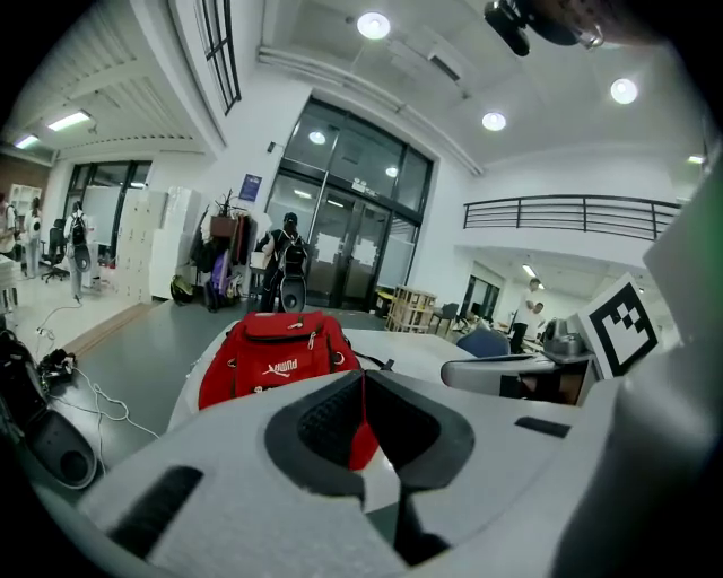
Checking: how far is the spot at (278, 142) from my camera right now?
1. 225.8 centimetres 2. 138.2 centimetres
1
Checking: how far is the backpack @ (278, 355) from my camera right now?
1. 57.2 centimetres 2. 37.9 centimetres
2
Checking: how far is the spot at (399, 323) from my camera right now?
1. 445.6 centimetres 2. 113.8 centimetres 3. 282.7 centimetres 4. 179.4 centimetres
3
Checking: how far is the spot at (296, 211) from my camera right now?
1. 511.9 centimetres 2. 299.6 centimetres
2
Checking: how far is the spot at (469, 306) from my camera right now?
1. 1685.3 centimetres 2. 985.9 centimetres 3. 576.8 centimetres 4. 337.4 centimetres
3
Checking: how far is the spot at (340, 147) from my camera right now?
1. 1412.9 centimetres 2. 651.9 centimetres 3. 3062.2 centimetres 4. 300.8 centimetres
4
